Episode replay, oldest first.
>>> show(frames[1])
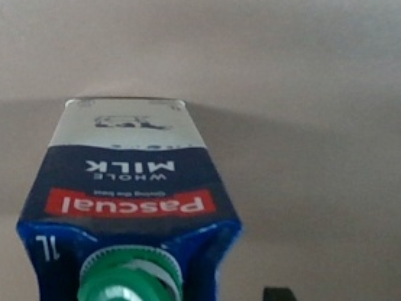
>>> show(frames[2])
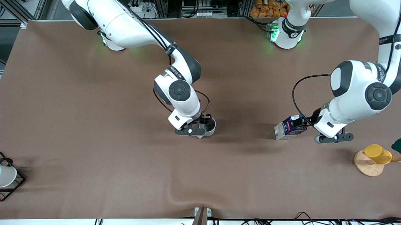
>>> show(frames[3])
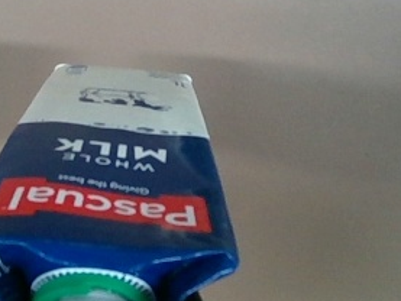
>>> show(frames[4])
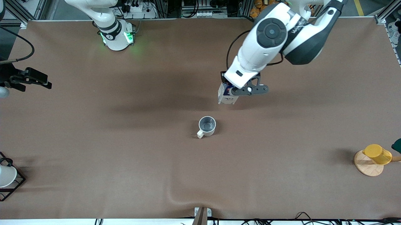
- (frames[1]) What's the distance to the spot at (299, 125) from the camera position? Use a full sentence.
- Seen from the camera, the spot at (299, 125) lies at a depth of 37.6 cm.
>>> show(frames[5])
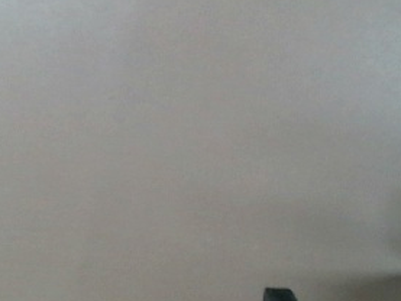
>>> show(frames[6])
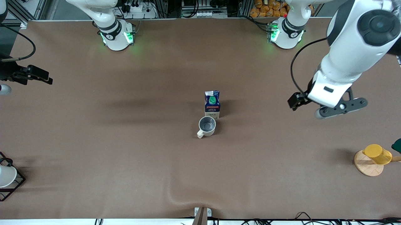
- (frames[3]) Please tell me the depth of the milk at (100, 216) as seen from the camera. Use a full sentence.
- From the lens, the milk at (100, 216) is about 14.8 cm away.
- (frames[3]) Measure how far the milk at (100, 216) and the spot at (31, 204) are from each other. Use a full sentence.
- Between the milk at (100, 216) and the spot at (31, 204), the distance is 1.9 cm.
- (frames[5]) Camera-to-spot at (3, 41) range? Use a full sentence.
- The estimated depth of the spot at (3, 41) from the camera is 53.1 cm.
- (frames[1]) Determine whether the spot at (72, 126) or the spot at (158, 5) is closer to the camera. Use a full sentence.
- Between the spot at (158, 5) and the spot at (72, 126), the nearer to the camera turns out to be the spot at (72, 126).
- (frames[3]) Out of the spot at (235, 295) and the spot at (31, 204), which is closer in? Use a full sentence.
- Comparing how far the spot at (235, 295) and the spot at (31, 204) are from the camera, the nearer is the spot at (31, 204).
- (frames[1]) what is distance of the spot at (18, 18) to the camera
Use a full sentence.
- The camera sees the spot at (18, 18) at a depth of 32.6 cm.
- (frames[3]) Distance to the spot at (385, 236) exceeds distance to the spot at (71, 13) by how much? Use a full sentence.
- The extra depth of the spot at (385, 236) over the spot at (71, 13) is 14.3 cm.
